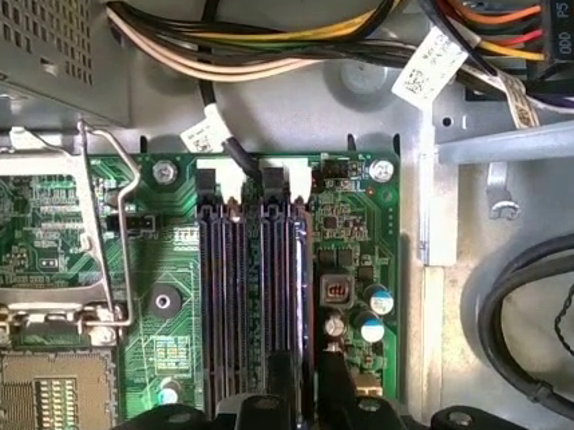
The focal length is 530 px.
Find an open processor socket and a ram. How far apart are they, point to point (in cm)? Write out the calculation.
Open processor socket: at (55, 397), depth ≈ 18.1 cm
Ram: at (304, 298), depth ≈ 16.6 cm
Difference across the image ≈ 9.2 cm
Depth difference = 18.1 - 16.6 = 1.5 cm
Total distance = sqrt(difference across the image^2 + depth difference^2) = sqrt(9.2^2 + 1.5^2) = 9.3 cm
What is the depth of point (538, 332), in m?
0.199
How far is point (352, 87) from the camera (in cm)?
18.5
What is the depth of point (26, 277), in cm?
17.6
